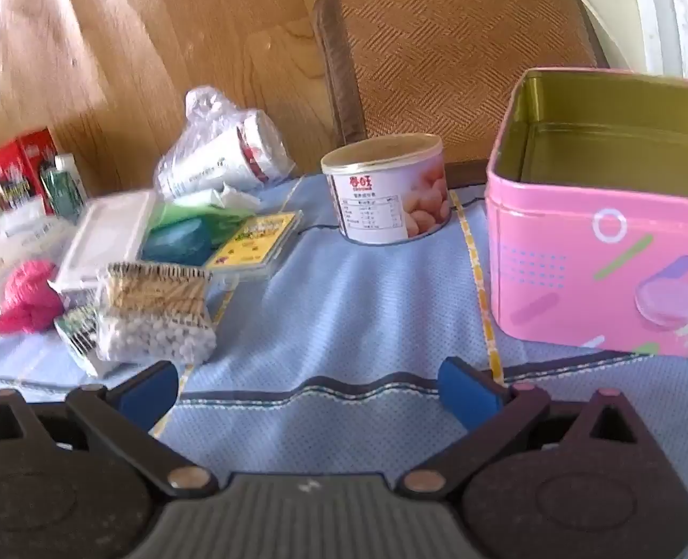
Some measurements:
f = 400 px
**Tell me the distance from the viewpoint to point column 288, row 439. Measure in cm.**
approximately 14.5 cm

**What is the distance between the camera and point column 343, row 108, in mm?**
approximately 436 mm

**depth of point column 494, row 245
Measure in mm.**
approximately 147 mm

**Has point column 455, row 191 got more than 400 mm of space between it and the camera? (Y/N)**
N

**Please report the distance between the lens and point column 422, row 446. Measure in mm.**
approximately 129 mm

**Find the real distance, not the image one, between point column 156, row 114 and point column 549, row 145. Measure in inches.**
approximately 19.6 in

